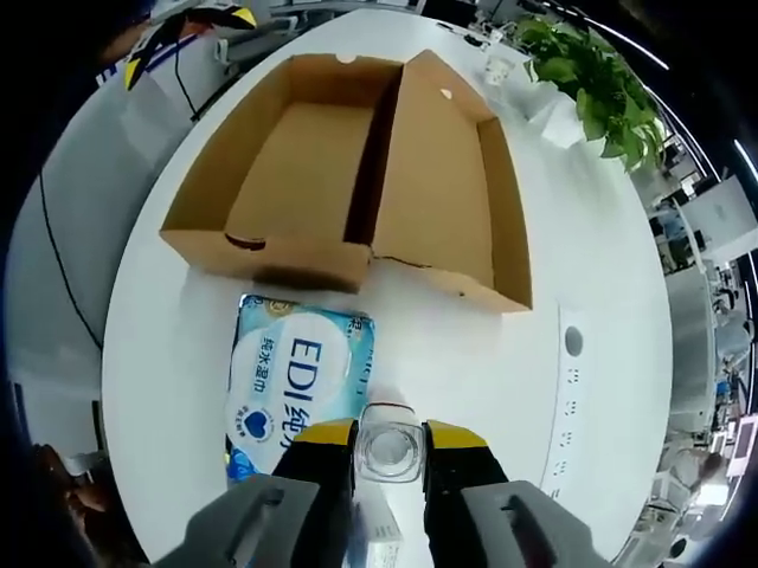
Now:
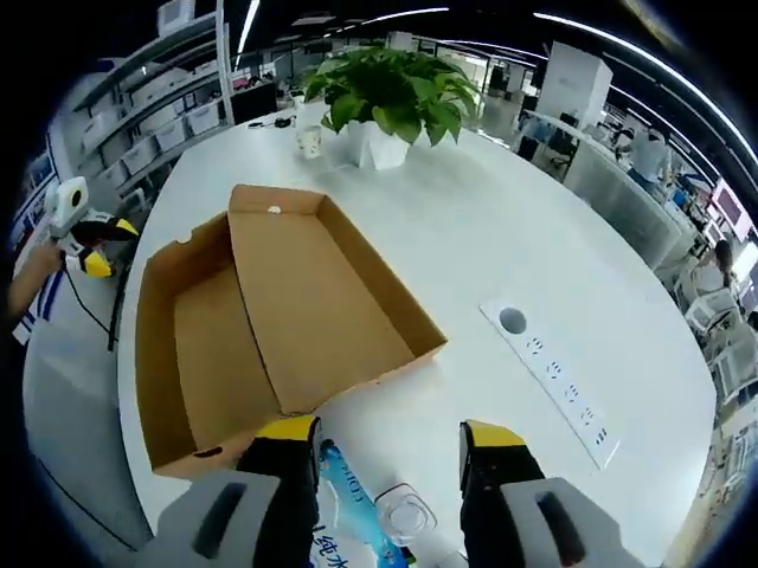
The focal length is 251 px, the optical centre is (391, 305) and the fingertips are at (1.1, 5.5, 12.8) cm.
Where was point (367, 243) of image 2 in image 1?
[516, 183]
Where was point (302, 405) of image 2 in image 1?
[402, 254]
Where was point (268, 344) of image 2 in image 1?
[391, 194]
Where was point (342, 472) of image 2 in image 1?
[366, 354]
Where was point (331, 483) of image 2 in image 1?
[351, 356]
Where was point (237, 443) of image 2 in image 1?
[278, 251]
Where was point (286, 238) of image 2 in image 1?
[444, 123]
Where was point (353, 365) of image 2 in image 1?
[451, 261]
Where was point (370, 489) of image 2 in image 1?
[374, 388]
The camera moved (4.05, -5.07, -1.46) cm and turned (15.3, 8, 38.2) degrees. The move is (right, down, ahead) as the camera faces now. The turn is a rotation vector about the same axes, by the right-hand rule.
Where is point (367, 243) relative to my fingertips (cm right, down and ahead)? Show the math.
In image 1: (516, 183)
Lens distortion: too large to triangulate
Depth by eye: about 30.4 cm
Right of the camera: about -2.9 cm
Down from the camera: about -7.7 cm
Offset = (right, down, depth) - fingertips = (-2.9, -7.7, 30.4) - (1.1, 5.5, 12.8) = (-4.0, -13.2, 17.6) cm
Between the fingers? no
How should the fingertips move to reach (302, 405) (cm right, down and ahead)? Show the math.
In image 1: (402, 254)
Lens distortion: too large to triangulate
Depth by eye: about 16.0 cm
Right of the camera: about -6.3 cm
Down from the camera: about 7.1 cm
Offset = (right, down, depth) - fingertips = (-6.3, 7.1, 16.0) - (1.1, 5.5, 12.8) = (-7.4, 1.6, 3.2) cm
Between the fingers? no
